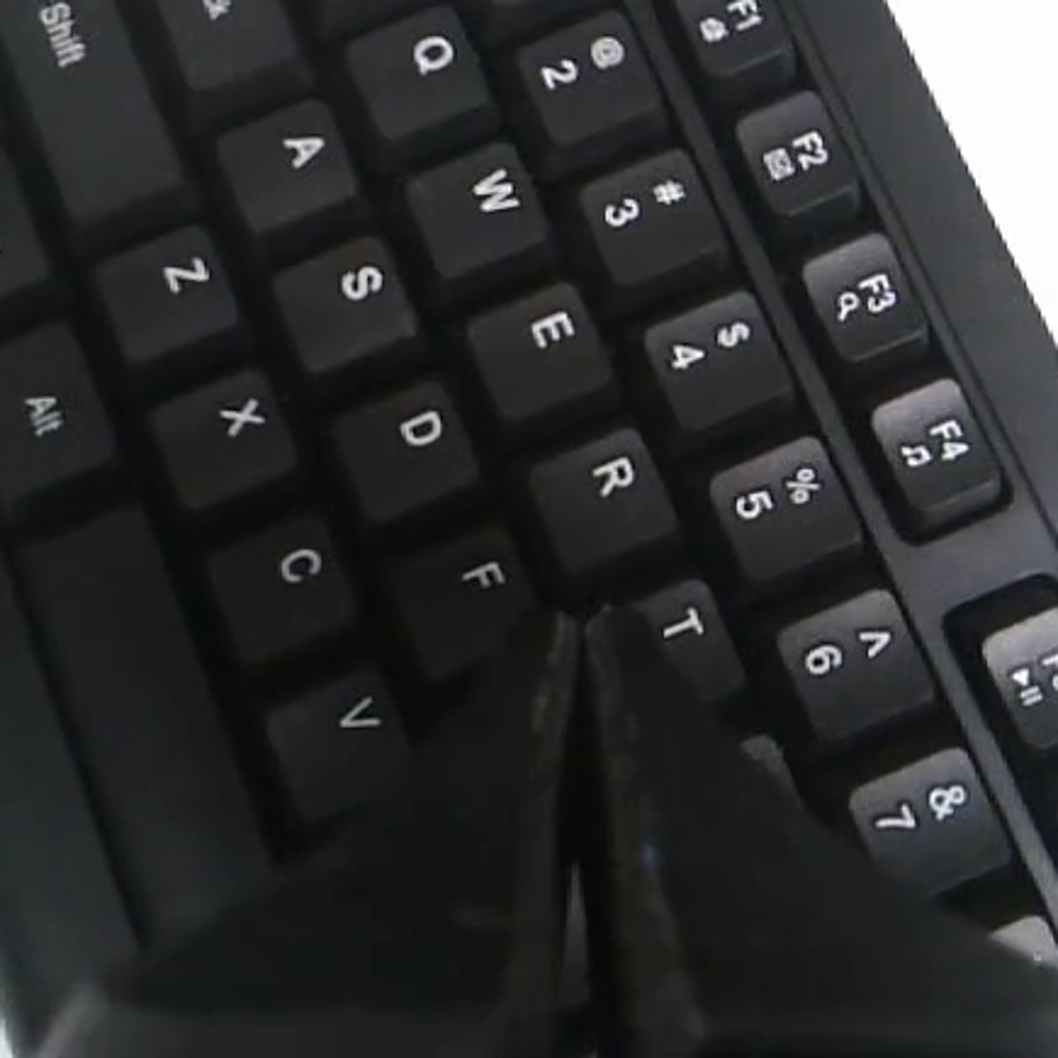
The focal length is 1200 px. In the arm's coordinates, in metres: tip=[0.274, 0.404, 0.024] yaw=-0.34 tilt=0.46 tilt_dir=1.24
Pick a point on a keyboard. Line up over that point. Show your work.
Keyboard: at (424, 429)
Where the gripper would land: (576, 735)
Error right in the image ≈ -0.018 m
Error up in the image ≈ 0.036 m
Image right, in the arm's axes = (cos(yaw), sin(yaw)) = (cos(-0.34), sin(-0.34)) = (0.943, -0.333)
Image up, in the arm's axes = (-sin(yaw), cos(yaw)) = (0.333, 0.943)
Move = error right × image right + error up × image up = -0.018 × (0.943, -0.333) + 0.036 × (0.333, 0.943) = (-0.005, 0.040) m
Goal = tip + move = (0.274, 0.404) + (-0.005, 0.040) = (0.269, 0.444) m
Length of the move = √((-0.005)² + 0.040²) = 0.040 m
Already lined up (within 0.02 m)? 0.040 ≥ 0.02, so no
